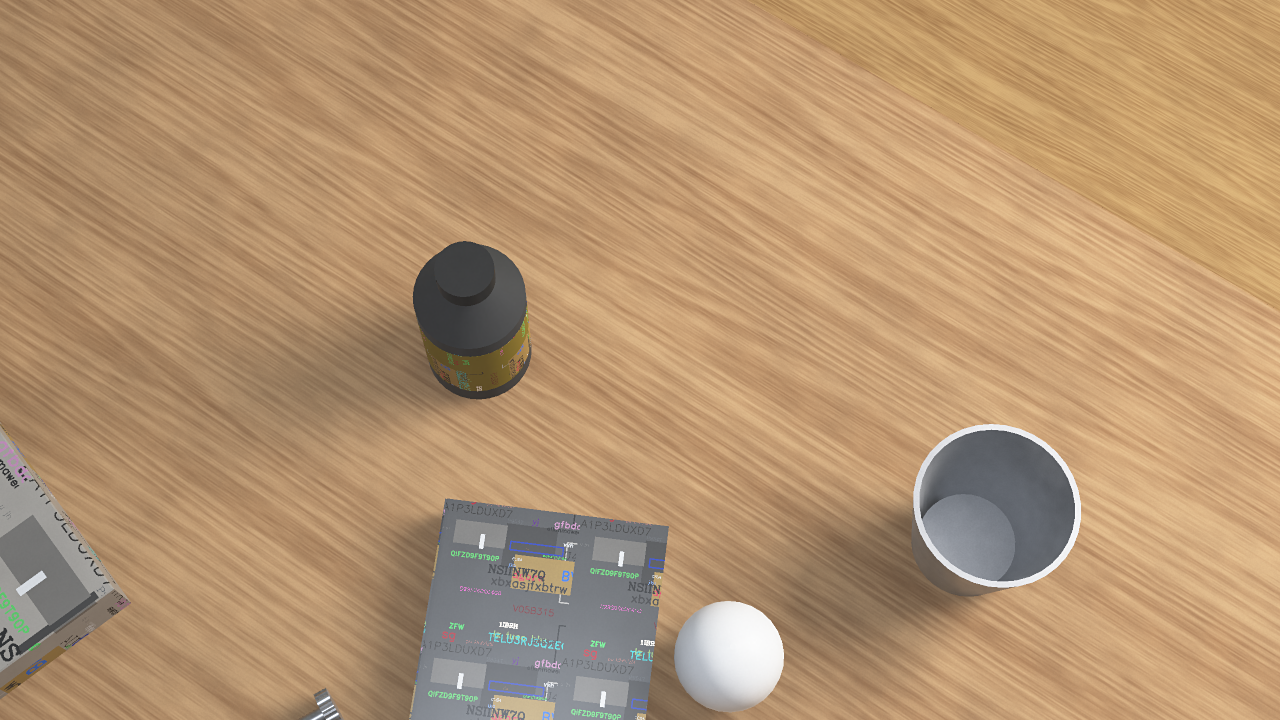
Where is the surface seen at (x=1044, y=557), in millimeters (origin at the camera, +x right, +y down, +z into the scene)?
(207, 101, 922)

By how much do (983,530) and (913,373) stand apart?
97 mm

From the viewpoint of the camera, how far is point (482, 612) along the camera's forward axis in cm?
93.8

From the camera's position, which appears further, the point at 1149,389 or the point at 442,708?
the point at 1149,389

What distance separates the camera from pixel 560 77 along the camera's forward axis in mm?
1072

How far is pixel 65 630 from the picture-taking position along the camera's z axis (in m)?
0.929

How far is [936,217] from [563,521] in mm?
287

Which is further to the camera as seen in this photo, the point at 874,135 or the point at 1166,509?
the point at 874,135

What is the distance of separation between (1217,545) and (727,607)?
280 mm

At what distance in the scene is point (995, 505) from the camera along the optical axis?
0.988 metres

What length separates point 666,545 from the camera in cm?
95.2

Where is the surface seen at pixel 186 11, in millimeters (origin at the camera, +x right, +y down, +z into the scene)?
(-272, -209, 1081)

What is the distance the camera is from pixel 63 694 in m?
0.948

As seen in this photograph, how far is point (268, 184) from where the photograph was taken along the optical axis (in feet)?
3.430

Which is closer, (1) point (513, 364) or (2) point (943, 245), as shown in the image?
(1) point (513, 364)

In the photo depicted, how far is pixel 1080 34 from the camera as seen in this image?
2.104 m

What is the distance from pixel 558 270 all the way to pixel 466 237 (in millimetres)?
57

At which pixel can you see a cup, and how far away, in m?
(992, 511), 0.987 m
